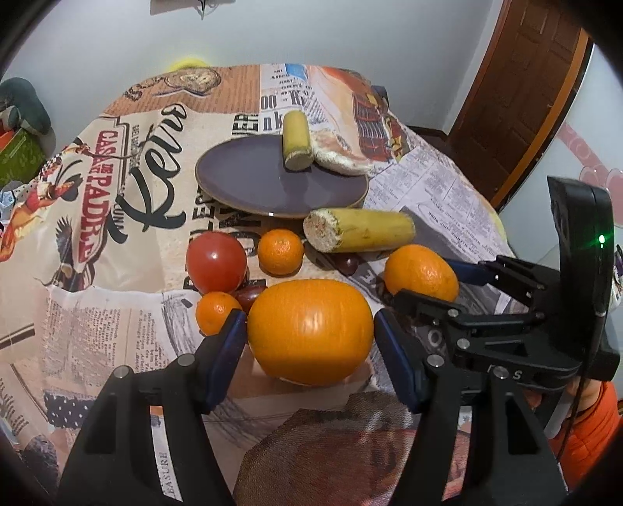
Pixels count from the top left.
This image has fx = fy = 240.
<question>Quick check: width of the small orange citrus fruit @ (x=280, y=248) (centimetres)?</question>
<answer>4 centimetres</answer>
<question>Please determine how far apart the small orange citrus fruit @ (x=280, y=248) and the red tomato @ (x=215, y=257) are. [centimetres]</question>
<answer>5 centimetres</answer>
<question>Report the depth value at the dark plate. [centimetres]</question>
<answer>25 centimetres</answer>
